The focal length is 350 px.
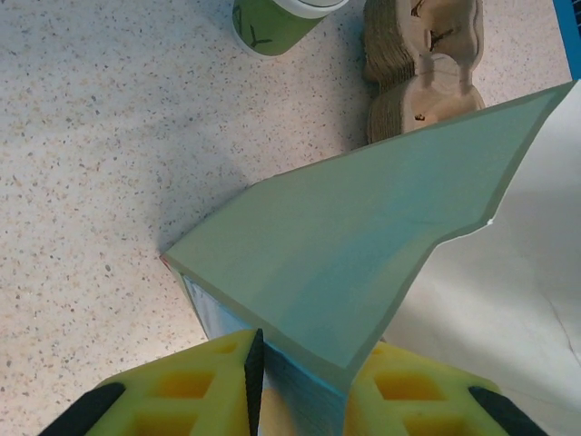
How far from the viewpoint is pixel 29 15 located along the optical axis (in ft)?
0.906

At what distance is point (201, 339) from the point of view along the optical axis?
12.61 inches

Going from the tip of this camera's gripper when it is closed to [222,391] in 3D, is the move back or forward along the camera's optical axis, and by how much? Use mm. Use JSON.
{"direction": "back", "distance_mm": 33}

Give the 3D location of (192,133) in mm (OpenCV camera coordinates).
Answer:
(-89, -77, 323)

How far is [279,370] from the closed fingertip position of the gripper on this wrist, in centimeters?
0.8

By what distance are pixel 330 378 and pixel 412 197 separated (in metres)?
0.070

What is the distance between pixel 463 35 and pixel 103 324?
0.427 metres

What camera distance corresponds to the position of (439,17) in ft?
1.190

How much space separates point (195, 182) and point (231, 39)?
5.66 inches

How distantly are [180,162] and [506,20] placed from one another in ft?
1.654

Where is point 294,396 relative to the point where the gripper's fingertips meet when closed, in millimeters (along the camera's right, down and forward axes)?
(0, 12, -2)

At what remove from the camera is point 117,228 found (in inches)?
11.66

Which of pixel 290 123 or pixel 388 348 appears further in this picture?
pixel 290 123

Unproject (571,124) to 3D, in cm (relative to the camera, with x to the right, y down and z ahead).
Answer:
(9.3, -3.0, 11.5)

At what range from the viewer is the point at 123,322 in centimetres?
29.6

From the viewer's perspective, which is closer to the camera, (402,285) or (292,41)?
(402,285)

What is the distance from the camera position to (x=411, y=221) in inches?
4.22

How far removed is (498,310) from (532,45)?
1.665 ft

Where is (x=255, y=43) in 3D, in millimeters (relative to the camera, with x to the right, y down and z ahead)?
(-32, -158, 319)

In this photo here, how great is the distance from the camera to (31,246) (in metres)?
0.272

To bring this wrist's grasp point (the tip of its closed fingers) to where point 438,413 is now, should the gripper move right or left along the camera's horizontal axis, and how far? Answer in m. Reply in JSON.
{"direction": "right", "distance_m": 0.023}

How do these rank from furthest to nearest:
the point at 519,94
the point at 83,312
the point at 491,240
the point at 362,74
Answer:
the point at 519,94
the point at 362,74
the point at 83,312
the point at 491,240

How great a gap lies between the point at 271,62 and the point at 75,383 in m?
0.337

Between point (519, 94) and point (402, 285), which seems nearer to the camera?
point (402, 285)

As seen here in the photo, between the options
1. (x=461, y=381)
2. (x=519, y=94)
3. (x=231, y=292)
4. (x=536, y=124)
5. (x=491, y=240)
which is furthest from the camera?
(x=519, y=94)

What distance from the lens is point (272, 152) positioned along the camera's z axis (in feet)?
1.159

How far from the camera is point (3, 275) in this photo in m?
0.264
